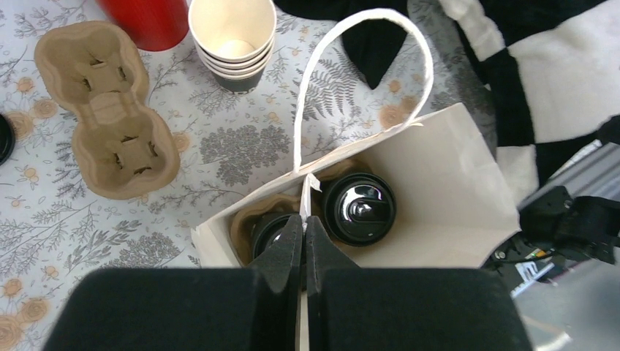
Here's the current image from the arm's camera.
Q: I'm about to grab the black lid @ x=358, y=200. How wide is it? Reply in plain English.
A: roughly 8.3 cm
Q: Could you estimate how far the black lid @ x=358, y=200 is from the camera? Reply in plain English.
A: Somewhere near 36.2 cm.
